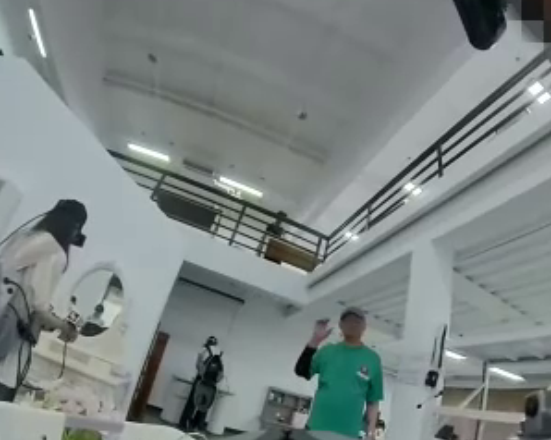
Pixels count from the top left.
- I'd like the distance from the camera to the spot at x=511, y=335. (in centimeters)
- About 113.9 cm from the camera.
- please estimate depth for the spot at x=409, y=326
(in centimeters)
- That's 182.4 cm.
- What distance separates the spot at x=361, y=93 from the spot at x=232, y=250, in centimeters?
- It's about 357.0 cm.
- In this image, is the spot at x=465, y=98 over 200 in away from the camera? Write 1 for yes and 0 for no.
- 0
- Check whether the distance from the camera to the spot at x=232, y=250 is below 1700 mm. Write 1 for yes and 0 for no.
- 0
